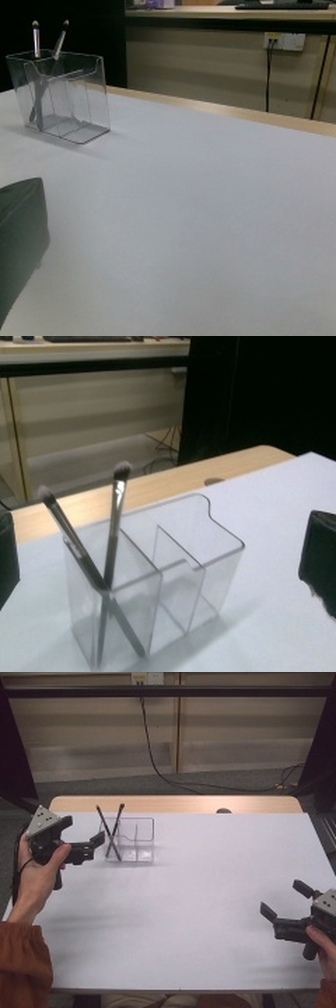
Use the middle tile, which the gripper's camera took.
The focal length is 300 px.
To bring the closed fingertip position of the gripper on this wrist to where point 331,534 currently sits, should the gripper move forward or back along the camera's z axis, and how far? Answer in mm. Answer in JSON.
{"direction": "back", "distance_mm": 26}

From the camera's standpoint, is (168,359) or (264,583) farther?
(168,359)

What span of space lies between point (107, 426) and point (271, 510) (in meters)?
1.35

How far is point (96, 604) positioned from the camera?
0.17 metres

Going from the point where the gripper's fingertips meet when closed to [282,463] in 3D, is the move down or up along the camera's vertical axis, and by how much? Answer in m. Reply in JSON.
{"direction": "up", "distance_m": 0.082}

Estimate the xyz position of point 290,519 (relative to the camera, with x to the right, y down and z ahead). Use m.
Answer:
(0.166, 0.022, 0.442)

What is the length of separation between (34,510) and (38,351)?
103.7 centimetres

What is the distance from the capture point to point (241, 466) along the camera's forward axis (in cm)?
61.8

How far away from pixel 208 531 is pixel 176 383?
173.2 cm

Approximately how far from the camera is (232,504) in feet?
1.50

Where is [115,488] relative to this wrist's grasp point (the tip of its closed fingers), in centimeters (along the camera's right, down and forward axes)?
(-3.3, -1.9, 10.3)

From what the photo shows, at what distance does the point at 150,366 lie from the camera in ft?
3.82

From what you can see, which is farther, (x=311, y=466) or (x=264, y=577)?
(x=311, y=466)

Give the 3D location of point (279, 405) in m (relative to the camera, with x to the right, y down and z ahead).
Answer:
(0.440, -0.398, 1.287)

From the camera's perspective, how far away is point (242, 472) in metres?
0.60

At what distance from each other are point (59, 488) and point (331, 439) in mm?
1292

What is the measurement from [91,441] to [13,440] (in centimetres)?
42.8

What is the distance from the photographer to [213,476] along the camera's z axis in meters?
0.57

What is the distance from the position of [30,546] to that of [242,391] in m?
1.32

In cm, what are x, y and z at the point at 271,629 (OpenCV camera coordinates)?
(9.1, 11.2, 28.5)

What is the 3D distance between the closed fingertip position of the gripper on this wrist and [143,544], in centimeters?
14.3

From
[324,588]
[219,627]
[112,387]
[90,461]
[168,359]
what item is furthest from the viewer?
[90,461]

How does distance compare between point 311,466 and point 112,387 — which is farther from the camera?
point 112,387

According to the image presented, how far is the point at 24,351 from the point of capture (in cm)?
114.6

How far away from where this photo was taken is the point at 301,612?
30.8 cm

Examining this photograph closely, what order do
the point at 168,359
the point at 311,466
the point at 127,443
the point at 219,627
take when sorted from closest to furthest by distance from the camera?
the point at 219,627 → the point at 311,466 → the point at 168,359 → the point at 127,443

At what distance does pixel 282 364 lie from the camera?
1.23 metres
